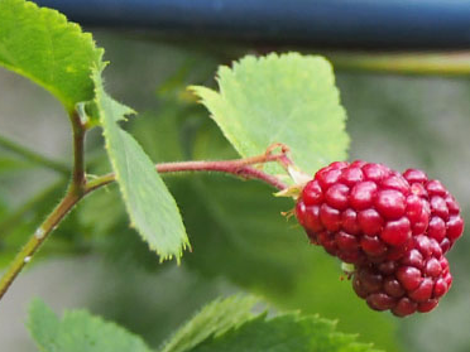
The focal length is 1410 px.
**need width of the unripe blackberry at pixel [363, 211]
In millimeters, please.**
Best guess: 20 mm.

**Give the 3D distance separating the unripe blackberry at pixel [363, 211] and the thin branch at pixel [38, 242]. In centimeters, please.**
It comes to 5.0 cm.

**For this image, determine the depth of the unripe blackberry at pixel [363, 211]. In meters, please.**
Approximately 0.206 m.

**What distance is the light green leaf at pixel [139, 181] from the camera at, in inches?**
I'd estimate 7.7 in.

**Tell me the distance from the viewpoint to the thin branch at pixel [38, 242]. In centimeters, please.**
It's about 21.7 cm away.

